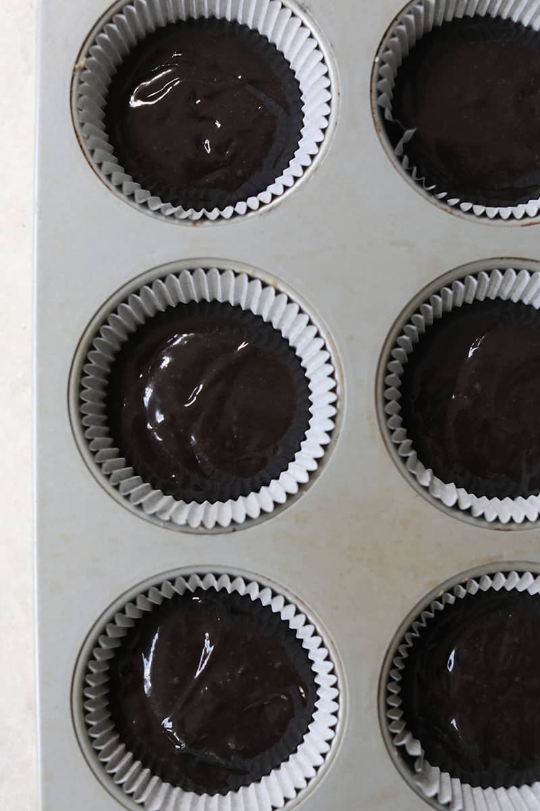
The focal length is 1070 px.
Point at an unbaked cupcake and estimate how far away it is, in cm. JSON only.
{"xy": [207, 402], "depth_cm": 28.3}
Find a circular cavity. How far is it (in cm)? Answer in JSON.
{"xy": [159, 410], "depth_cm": 28.4}
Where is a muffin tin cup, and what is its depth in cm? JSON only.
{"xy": [247, 301], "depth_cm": 28.4}
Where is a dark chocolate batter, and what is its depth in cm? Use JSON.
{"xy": [211, 690], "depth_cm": 27.9}
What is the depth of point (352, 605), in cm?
27.1
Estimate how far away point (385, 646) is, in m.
0.27
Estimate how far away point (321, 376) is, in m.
0.28
